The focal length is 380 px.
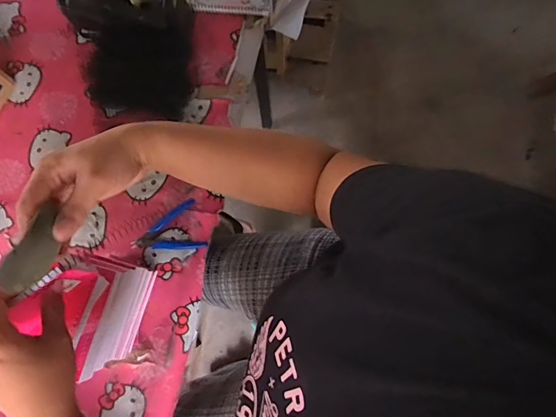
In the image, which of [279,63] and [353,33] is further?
[353,33]

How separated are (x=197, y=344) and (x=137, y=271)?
0.790 metres

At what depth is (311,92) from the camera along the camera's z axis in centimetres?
142.6

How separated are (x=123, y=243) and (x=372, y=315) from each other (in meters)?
0.497

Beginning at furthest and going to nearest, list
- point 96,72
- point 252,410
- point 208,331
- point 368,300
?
1. point 208,331
2. point 96,72
3. point 252,410
4. point 368,300

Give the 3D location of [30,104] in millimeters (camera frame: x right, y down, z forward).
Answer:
(-450, -189, 687)

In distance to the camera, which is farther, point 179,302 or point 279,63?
point 279,63

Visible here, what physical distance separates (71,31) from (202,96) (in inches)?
11.23

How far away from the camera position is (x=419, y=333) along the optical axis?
221mm

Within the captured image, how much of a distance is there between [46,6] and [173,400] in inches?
29.72

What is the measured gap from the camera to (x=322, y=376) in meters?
0.276

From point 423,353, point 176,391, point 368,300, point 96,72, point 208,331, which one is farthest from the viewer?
point 208,331

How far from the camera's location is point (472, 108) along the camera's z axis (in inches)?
55.44

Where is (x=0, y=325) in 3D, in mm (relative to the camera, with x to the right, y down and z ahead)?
(-237, 100, 323)

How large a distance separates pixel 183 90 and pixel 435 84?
111.9 centimetres

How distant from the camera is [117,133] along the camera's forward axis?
0.355m

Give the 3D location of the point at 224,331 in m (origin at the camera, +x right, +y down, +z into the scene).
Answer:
(-0.181, 0.416, 1.279)

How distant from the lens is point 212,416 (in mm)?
649

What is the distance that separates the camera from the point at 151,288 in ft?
2.004

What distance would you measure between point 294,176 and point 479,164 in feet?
4.616

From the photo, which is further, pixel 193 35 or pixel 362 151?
pixel 362 151

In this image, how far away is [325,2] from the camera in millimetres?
1461

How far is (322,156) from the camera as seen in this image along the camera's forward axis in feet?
1.336
